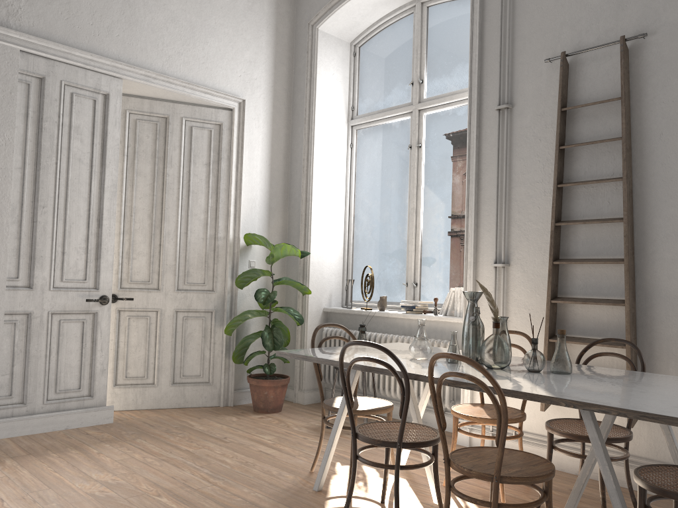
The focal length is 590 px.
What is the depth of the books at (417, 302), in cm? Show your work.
Edge pixels: (400, 302), (433, 302)
Physical span ≈ 29.8 cm
Span in the image = 433 − 400 = 33 px
Depth = focal length × physical span ÷ span in the image = 590 × 29.8 ÷ 33 = 532.8 cm
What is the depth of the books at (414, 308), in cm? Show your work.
Edge pixels: (401, 307), (428, 307)
Physical span ≈ 24.7 cm
Span in the image = 428 − 401 = 27 px
Depth = focal length × physical span ÷ span in the image = 590 × 24.7 ÷ 27 = 539.7 cm
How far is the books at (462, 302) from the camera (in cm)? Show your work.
Edge pixels: (462, 287), (462, 317)
Physical span ≈ 25.0 cm
Span in the image = 317 − 287 = 30 px
Depth = focal length × physical span ÷ span in the image = 590 × 25.0 ÷ 30 = 491.7 cm
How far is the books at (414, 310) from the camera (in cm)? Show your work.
Edge pixels: (404, 309), (424, 309)
Physical span ≈ 18.3 cm
Span in the image = 424 − 404 = 20 px
Depth = focal length × physical span ÷ span in the image = 590 × 18.3 ÷ 20 = 539.9 cm
